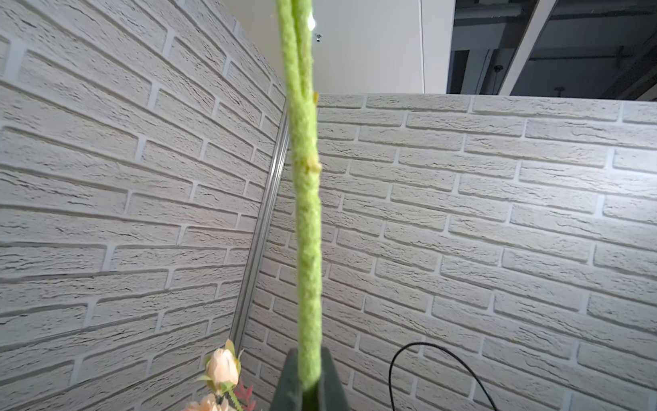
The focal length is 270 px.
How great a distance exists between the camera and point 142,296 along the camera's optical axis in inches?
20.60

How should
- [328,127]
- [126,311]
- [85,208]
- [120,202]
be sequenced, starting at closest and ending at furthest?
[85,208] < [120,202] < [126,311] < [328,127]

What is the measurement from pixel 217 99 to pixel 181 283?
405 mm

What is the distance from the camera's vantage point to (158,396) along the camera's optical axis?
610mm

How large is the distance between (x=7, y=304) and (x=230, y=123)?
0.484 m

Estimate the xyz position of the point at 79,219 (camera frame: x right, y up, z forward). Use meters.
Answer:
(-0.392, -0.020, 0.397)

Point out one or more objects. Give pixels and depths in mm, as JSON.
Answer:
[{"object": "white poppy", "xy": [306, 225], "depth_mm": 72}]

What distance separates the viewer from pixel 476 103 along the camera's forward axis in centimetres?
69.2

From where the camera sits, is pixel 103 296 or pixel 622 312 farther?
pixel 622 312

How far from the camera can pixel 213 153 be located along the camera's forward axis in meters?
0.621

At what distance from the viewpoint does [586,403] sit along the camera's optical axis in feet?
1.876

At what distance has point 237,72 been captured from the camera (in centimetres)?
63.6

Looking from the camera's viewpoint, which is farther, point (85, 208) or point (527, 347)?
point (527, 347)

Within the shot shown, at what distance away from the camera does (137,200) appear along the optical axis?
47.4cm

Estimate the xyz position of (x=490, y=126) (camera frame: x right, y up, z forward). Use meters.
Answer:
(0.385, 0.176, 0.676)

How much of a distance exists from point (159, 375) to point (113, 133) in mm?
515

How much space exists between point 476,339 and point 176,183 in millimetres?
736

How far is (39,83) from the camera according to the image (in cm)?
32.5
